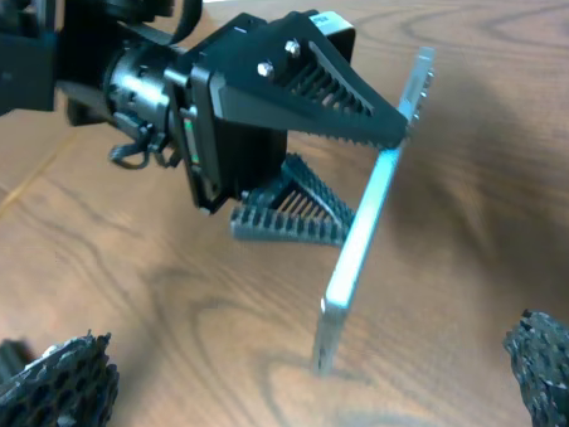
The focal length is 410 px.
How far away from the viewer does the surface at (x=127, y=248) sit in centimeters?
56.4
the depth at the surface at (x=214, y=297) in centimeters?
44.5
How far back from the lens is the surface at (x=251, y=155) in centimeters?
22.9
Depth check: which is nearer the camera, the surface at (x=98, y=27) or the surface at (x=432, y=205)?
surface at (x=98, y=27)
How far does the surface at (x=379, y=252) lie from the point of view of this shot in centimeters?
38.3
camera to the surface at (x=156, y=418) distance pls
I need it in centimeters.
39.4
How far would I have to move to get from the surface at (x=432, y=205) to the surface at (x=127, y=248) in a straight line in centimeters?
40.1
